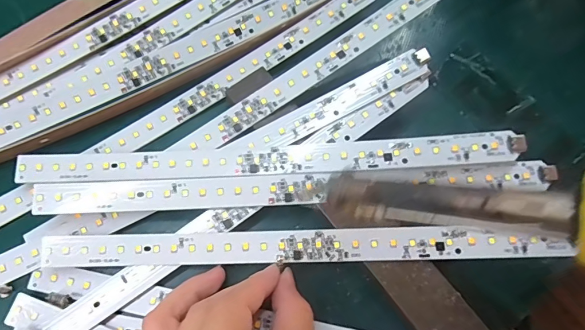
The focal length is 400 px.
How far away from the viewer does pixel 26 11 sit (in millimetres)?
273

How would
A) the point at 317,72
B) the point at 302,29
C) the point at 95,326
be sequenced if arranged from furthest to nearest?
the point at 302,29 → the point at 317,72 → the point at 95,326

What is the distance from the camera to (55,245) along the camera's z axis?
210mm

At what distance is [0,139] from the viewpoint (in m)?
0.236

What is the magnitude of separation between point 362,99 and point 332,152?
0.038 metres

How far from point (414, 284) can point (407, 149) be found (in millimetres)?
74

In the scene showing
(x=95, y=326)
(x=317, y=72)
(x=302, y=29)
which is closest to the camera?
(x=95, y=326)

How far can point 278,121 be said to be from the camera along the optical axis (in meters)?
0.240

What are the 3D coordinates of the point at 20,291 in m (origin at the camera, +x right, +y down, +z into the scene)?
(-0.151, 0.070, 0.207)

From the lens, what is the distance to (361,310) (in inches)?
8.75

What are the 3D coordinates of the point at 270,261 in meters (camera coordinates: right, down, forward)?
(-0.013, 0.053, 0.216)

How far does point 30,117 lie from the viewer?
24.3 cm

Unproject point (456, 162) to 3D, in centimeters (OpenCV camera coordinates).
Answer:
(9.0, -0.1, 22.8)

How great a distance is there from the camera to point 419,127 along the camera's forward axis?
25.9 centimetres

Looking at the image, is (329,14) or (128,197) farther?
(329,14)

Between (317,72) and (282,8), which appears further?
(282,8)

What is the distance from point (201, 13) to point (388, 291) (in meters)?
0.209

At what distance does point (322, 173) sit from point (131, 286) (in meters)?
0.124

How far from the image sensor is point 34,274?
21.5 cm

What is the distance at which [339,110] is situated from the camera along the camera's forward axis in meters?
0.240

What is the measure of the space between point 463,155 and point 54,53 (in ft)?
0.850
